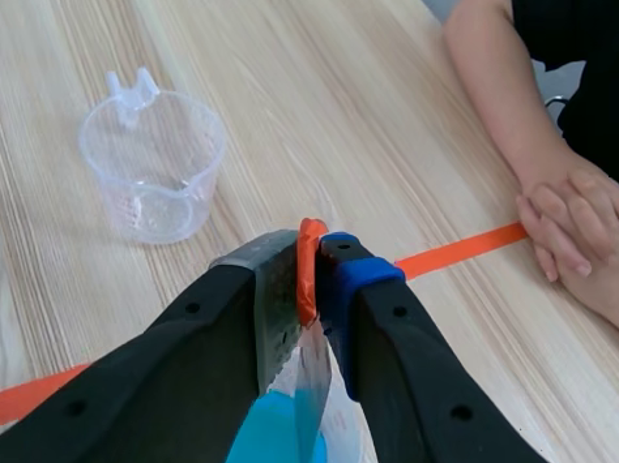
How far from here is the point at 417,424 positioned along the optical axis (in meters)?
0.064

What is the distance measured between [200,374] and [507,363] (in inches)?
15.13

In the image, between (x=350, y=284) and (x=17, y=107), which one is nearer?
(x=350, y=284)

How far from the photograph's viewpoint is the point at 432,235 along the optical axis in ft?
1.560

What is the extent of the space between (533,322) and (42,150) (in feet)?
1.453

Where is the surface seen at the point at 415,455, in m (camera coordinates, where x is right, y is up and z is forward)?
(0.014, -0.029, 0.064)

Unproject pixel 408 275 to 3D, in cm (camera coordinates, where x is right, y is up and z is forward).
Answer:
(8.6, -3.9, 44.1)

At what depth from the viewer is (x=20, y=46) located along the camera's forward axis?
497 millimetres

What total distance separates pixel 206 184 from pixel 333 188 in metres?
0.156

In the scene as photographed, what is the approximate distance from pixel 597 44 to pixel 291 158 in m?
0.373

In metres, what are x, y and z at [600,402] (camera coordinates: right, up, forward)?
(0.246, -0.146, 0.407)

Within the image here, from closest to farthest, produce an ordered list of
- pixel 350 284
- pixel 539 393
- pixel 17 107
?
pixel 350 284 < pixel 539 393 < pixel 17 107

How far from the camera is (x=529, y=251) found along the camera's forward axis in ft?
1.607

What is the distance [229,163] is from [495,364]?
291 mm

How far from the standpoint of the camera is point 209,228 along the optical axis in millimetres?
428

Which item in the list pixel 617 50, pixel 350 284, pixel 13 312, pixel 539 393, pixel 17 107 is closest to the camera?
pixel 350 284

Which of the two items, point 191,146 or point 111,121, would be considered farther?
point 191,146

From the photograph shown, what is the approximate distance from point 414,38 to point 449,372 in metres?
0.660

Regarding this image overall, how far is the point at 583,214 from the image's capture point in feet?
1.396

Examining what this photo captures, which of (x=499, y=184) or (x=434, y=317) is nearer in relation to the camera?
(x=434, y=317)

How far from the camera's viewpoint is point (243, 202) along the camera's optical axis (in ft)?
1.477

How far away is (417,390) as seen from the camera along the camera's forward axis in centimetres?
6.9

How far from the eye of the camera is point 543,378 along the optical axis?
0.409 metres
